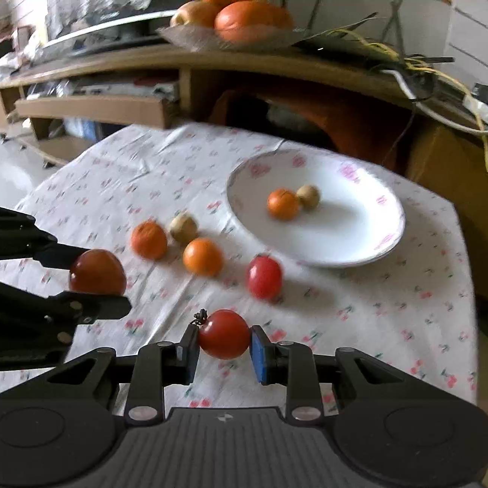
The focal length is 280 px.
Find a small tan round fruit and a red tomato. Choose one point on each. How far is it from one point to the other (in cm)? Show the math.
Small tan round fruit: pixel (309, 195), depth ≈ 26.7 cm
Red tomato: pixel (225, 336), depth ≈ 13.2 cm
Offset across the image ≈ 13.3 cm
Depth offset = 26.7 - 13.2 = 13.5 cm
Distance = √(offset across the image² + depth offset²) = √(13.3² + 13.5²) = 19.0 cm
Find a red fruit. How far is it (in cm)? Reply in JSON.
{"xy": [96, 271], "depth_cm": 16.9}
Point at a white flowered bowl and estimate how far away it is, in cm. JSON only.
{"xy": [356, 222], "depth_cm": 26.7}
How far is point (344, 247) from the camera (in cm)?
24.6
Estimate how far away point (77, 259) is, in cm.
17.5
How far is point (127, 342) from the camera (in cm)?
19.8
